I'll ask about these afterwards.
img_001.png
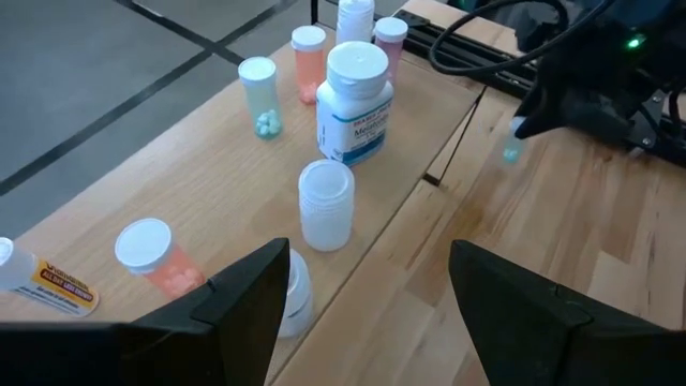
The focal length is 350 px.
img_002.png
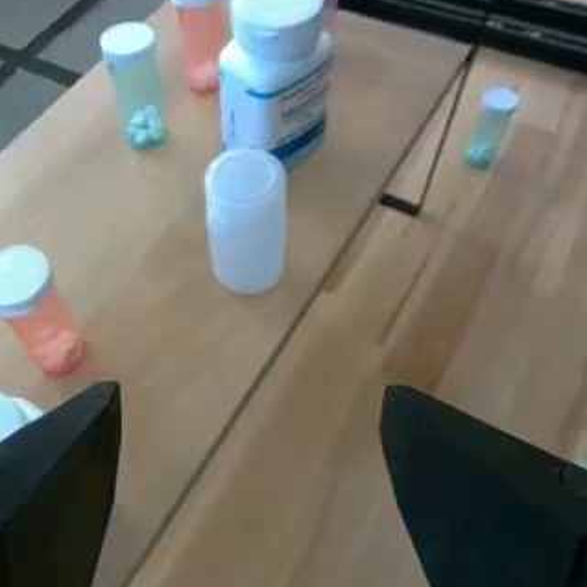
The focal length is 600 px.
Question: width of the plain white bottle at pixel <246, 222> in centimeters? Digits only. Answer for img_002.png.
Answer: 3

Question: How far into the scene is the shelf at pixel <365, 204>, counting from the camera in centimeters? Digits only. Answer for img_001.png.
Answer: 26

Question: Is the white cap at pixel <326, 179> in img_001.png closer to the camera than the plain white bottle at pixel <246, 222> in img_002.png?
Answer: yes

